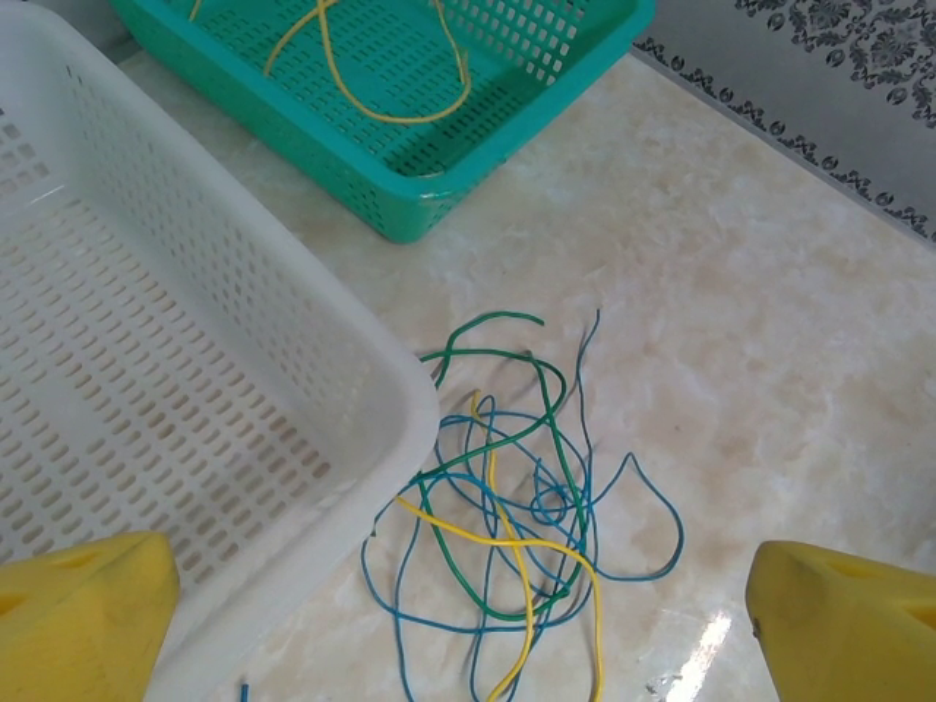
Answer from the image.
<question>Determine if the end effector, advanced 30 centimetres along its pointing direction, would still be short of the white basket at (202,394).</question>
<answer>No.</answer>
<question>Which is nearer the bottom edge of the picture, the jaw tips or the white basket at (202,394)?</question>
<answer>The jaw tips.</answer>
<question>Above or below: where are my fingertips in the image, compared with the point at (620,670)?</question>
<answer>Above.</answer>
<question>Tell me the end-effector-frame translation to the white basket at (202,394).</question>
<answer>Left 15.1 centimetres; down 9.5 centimetres; forward 22.0 centimetres.</answer>
